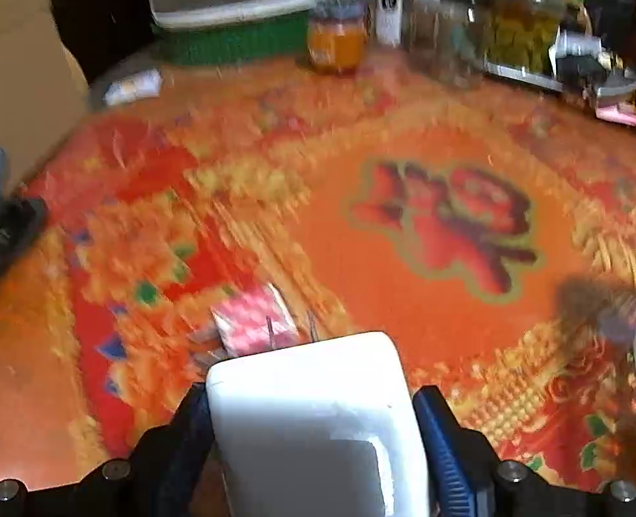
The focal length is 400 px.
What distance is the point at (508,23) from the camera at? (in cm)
38.0cm
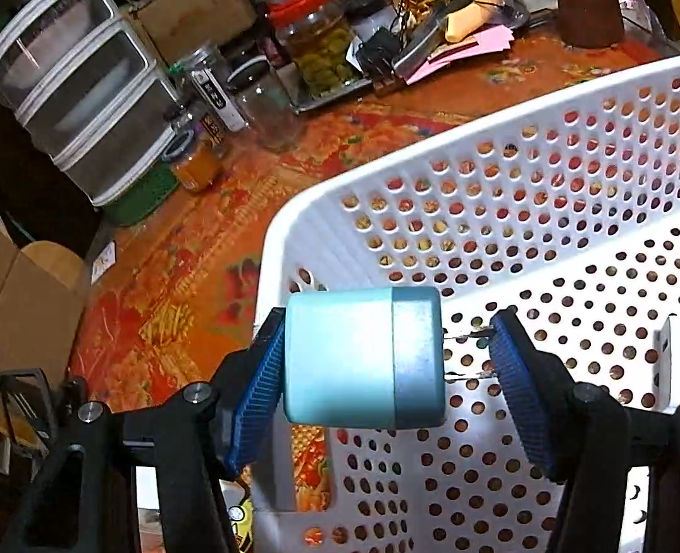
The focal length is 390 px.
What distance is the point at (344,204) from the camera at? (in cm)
19.0cm
